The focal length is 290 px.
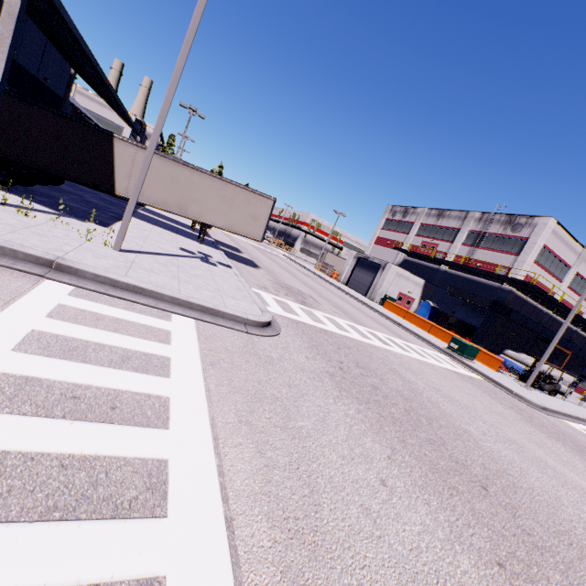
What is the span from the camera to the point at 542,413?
592 inches

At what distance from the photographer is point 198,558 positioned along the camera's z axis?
2332 mm

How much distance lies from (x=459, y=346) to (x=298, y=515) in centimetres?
2035

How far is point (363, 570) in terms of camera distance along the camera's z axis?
112 inches

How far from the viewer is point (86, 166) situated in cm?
1421

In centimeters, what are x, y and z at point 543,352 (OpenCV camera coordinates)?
(3074, 725, 3597)

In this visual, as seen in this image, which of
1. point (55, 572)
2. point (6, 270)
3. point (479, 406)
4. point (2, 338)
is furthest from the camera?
point (479, 406)

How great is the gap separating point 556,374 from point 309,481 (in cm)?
3483

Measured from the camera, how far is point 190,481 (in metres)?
2.94

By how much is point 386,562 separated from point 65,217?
38.8ft

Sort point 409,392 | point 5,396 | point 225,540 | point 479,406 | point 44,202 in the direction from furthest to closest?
point 44,202 → point 479,406 → point 409,392 → point 5,396 → point 225,540

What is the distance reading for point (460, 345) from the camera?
20.0m

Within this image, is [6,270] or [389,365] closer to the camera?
[6,270]

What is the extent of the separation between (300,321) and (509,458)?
7.07 metres

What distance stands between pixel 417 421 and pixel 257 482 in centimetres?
503

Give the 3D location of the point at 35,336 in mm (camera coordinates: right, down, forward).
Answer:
(-3486, 588, 3963)

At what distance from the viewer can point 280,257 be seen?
41688mm

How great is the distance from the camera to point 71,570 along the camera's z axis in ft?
6.41

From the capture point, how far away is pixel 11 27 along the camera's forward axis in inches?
258

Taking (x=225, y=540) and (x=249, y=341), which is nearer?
(x=225, y=540)

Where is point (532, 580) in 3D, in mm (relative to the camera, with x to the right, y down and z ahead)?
(3017, 3616, 3691)

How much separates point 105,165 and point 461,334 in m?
35.1
